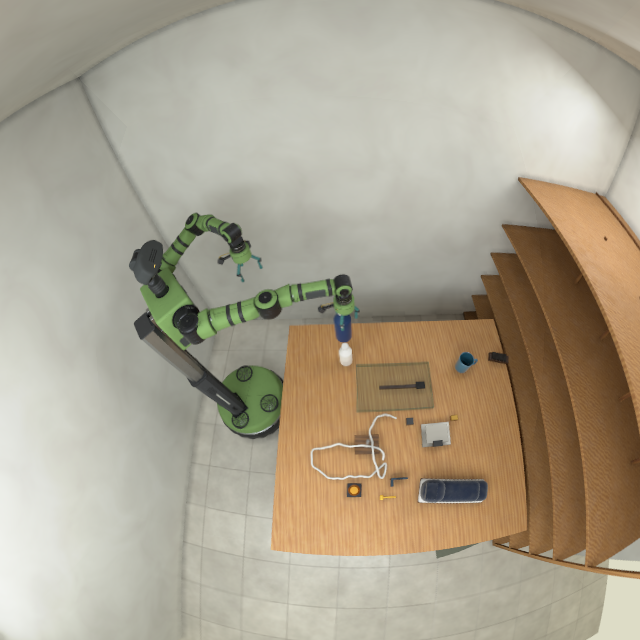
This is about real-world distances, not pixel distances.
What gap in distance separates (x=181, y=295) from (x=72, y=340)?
70.3 centimetres

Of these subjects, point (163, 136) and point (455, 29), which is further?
point (163, 136)

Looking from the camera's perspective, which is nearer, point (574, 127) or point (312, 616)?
point (574, 127)

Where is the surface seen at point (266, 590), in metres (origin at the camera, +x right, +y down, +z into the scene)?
(-0.386, 1.953, 1.382)

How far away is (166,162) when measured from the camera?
1.30 meters

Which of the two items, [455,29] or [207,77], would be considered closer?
[455,29]

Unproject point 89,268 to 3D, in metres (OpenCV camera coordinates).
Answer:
(-1.206, -0.270, 1.140)

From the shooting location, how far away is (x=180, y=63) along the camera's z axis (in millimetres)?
834

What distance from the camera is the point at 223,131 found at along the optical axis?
118.4cm

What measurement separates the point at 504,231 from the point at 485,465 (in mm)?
1481

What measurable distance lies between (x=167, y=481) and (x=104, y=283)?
1.42 m

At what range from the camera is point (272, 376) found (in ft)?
6.86

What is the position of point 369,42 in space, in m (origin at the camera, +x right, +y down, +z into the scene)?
(0.211, -1.181, 0.795)

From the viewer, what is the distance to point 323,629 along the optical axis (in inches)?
45.93

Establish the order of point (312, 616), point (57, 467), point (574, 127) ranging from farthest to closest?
1. point (312, 616)
2. point (574, 127)
3. point (57, 467)

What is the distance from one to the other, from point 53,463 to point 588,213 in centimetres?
306.4

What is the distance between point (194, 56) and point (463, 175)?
4.987 ft

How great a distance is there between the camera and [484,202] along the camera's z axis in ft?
4.76

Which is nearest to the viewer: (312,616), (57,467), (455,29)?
(455,29)

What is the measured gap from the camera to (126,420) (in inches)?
53.57

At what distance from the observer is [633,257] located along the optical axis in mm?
848

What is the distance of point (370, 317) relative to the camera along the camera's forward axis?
2550 millimetres

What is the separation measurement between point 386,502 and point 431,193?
5.443 ft
